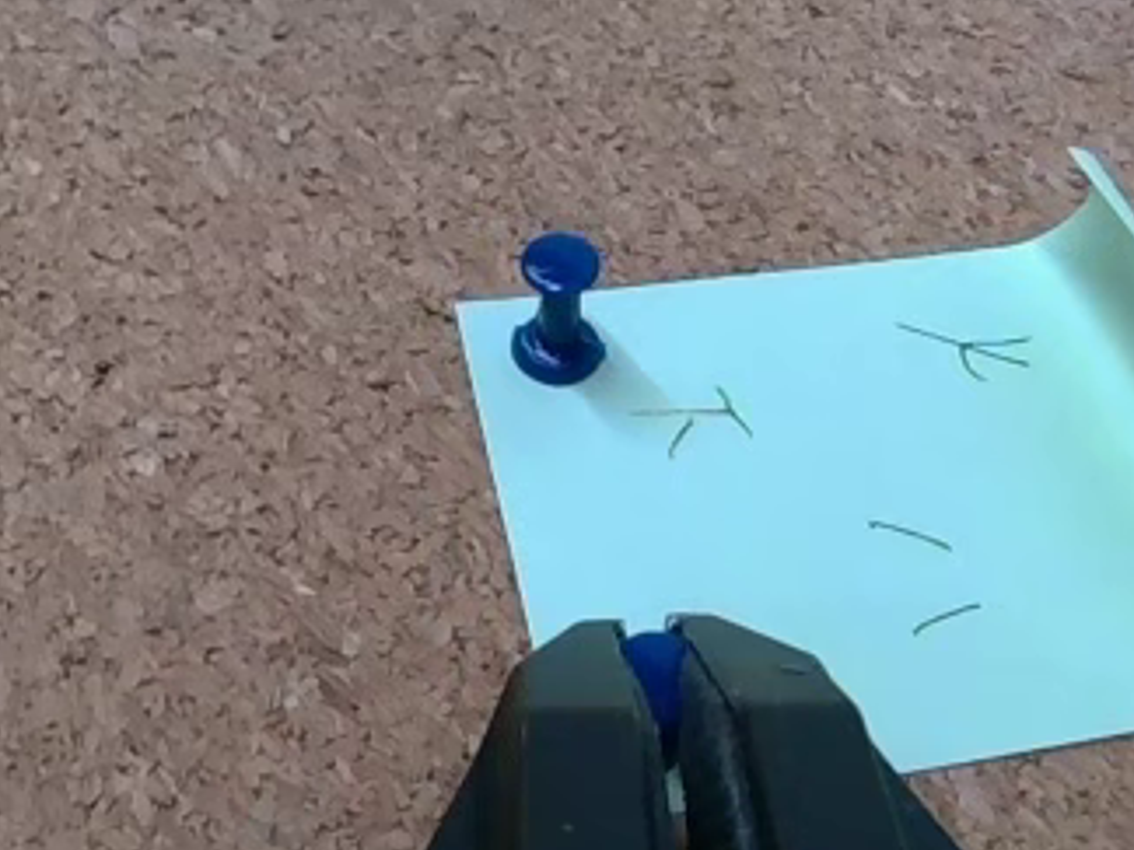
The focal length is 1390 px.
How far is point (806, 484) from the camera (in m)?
0.12
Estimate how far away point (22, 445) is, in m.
0.12
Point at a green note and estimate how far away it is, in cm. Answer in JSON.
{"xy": [992, 477], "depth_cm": 12.3}
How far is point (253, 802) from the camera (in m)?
0.10
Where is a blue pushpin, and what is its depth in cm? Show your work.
Pixel: (554, 348)
Opposite edges: (558, 232), (558, 383)
Size in the image = 383 - 232 = 151 px
Actual size: about 1.3 cm
Depth = focal length * actual size / size in the image = 1390 * 1.3 / 151 = 12.0 cm
